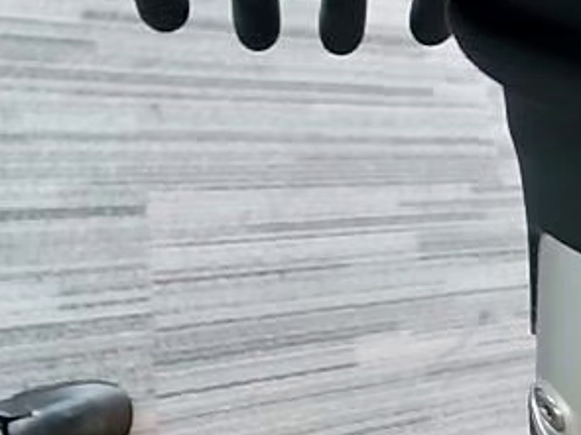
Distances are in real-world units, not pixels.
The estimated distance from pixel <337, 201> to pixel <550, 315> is 62.4 cm.
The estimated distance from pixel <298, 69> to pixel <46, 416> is 42.9 cm.
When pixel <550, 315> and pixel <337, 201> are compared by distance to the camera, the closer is pixel <550, 315>.
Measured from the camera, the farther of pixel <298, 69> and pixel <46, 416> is pixel <298, 69>.
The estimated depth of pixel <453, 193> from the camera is 75.4 cm.
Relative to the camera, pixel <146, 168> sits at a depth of 61.5 cm.
